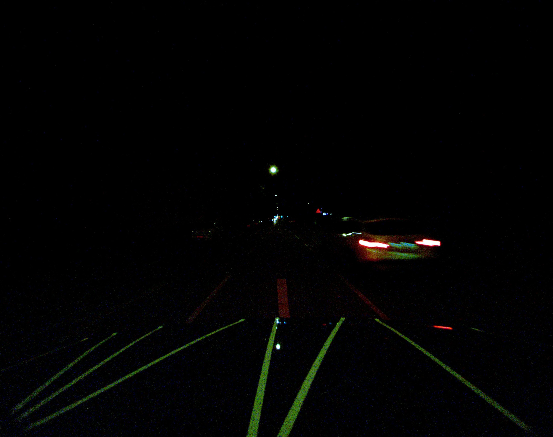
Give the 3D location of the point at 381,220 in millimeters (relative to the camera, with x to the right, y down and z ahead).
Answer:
(6731, -44, 12617)

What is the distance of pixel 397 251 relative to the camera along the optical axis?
3.29 meters

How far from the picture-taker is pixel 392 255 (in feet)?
11.1

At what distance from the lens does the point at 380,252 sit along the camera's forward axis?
3.56 meters

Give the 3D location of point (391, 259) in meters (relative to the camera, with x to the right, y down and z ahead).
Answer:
(1.97, 0.67, 3.35)

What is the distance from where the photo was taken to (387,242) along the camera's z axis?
354 cm

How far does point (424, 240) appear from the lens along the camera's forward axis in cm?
361

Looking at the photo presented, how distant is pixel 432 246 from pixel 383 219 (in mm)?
10003

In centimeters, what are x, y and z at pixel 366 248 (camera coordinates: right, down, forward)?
(186, 58, 405)

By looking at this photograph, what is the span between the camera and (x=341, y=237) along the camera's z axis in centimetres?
577

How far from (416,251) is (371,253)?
764 millimetres

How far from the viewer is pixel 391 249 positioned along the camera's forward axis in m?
3.37

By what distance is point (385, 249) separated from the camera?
3.46 m

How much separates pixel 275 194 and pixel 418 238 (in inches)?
2033

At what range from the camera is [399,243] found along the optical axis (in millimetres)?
3367
